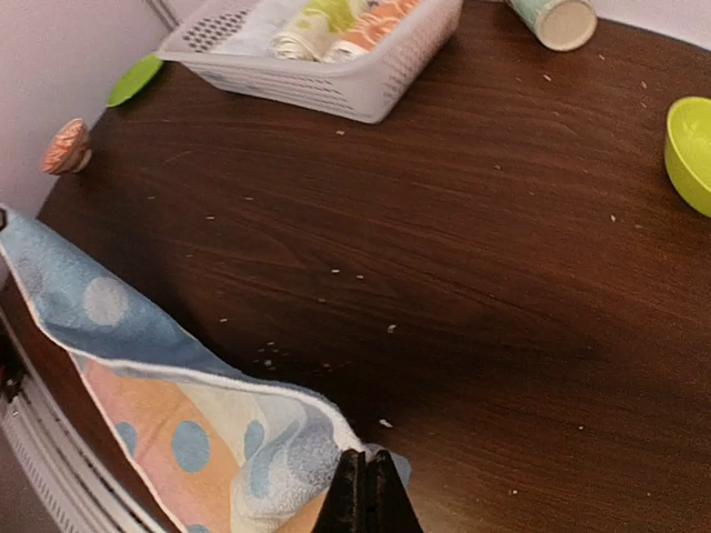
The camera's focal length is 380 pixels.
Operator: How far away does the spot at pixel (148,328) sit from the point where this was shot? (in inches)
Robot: 11.1 in
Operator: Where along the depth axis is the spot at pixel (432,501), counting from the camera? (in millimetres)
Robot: 212 mm
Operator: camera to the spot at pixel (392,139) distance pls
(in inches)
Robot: 13.4 in
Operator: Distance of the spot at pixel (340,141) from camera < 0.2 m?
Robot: no
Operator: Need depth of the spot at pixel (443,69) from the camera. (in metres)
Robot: 0.366 m
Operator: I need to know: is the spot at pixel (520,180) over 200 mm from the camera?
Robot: yes
